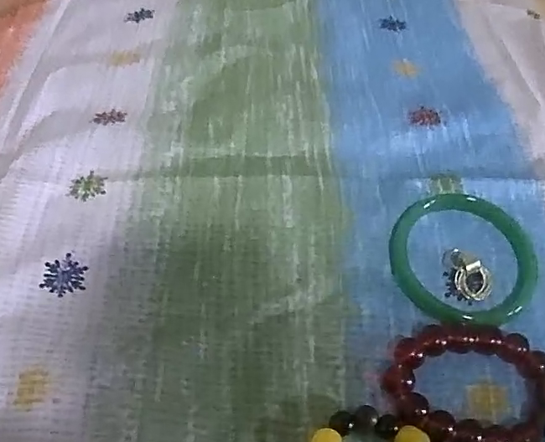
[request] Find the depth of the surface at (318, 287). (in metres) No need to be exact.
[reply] Around 0.23 metres.
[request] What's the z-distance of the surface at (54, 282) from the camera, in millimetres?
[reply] 223 millimetres.
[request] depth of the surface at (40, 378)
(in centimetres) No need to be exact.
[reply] Somewhere near 19 centimetres.
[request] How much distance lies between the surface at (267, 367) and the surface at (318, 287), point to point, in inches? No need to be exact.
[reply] The distance is about 2 inches.
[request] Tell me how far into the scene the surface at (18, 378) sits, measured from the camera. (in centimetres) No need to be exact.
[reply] Somewhere near 19 centimetres.
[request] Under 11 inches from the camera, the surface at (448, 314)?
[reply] Yep.
